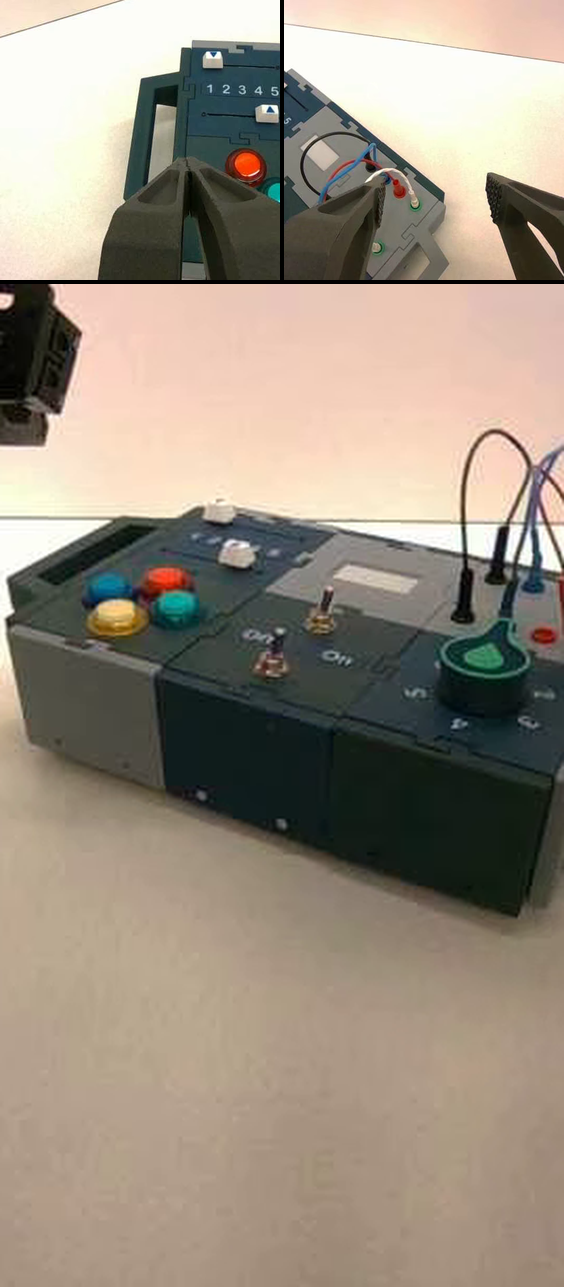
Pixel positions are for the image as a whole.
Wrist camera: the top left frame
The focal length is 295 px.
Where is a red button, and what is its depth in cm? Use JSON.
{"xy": [245, 165], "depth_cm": 23.3}
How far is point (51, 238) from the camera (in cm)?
25.8
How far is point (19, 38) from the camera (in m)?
0.37
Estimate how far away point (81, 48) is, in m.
0.36
